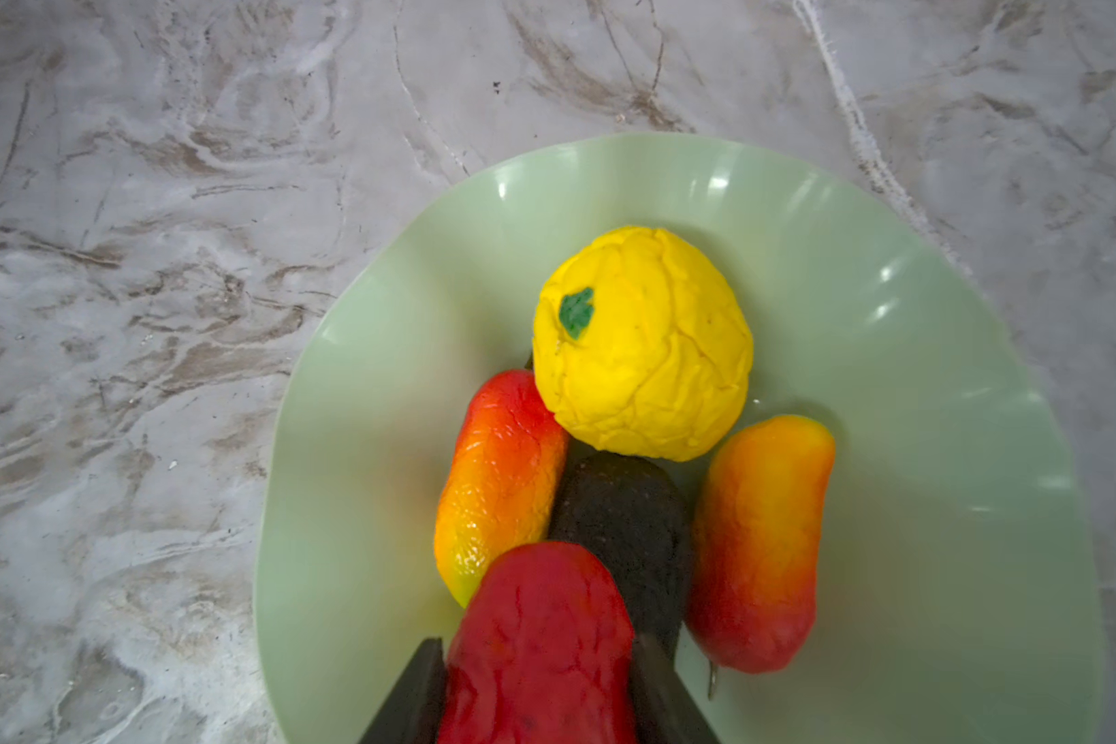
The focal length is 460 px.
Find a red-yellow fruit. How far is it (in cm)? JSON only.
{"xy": [502, 483], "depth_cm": 14.7}
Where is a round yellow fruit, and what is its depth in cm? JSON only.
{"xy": [643, 341], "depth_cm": 11.9}
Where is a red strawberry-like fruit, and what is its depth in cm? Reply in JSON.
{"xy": [538, 702], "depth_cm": 6.9}
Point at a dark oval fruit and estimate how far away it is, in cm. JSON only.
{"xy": [623, 518], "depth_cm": 13.9}
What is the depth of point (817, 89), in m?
0.219
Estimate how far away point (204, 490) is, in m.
0.199
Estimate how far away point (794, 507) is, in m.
0.142
